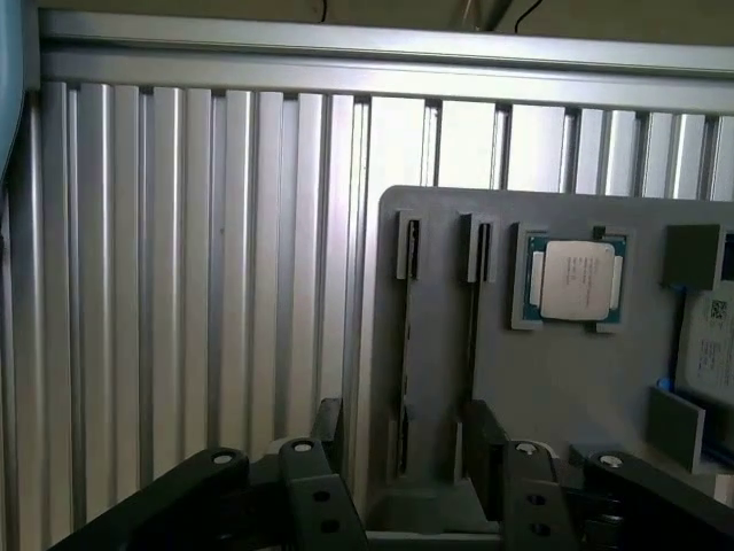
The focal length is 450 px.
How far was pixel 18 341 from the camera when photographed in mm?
259

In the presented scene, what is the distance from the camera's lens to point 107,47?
24.8 cm

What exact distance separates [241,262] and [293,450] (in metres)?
0.173

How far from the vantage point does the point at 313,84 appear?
250 mm

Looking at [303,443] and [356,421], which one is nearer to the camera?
[303,443]

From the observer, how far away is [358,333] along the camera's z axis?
263mm

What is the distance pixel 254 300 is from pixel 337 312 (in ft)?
0.160

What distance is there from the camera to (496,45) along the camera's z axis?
248mm

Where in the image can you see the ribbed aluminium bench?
(173, 299)

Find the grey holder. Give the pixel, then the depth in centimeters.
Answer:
(551, 380), 25.7 centimeters

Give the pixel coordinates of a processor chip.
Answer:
(572, 281)

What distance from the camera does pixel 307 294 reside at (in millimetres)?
260

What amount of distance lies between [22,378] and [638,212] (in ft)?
1.200

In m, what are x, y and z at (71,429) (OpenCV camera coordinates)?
(-0.174, 0.088, 0.263)

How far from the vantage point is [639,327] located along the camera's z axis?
0.255 metres

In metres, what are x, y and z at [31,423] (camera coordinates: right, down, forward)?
(-0.197, 0.084, 0.263)

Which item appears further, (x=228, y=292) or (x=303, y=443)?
(x=228, y=292)

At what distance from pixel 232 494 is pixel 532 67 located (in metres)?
0.260

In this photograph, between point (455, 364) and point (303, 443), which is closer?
point (303, 443)

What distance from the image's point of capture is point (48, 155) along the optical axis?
0.251m

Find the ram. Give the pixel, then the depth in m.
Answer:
(407,346), 0.255 m
